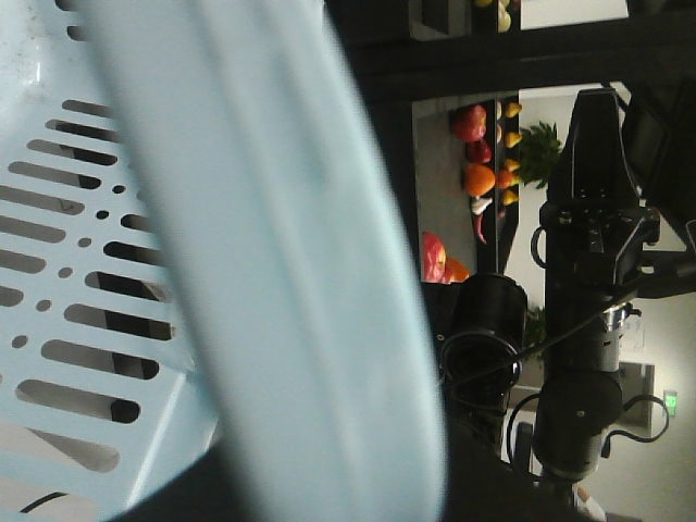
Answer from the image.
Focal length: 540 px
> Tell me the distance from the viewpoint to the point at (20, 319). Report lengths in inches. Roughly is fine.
9 inches
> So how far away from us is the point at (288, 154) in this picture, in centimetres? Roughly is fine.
6 centimetres
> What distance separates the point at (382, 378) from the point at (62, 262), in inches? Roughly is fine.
9 inches
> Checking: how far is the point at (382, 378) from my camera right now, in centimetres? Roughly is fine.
6 centimetres
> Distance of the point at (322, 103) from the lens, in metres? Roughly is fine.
0.07 metres
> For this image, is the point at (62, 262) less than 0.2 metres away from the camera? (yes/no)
no
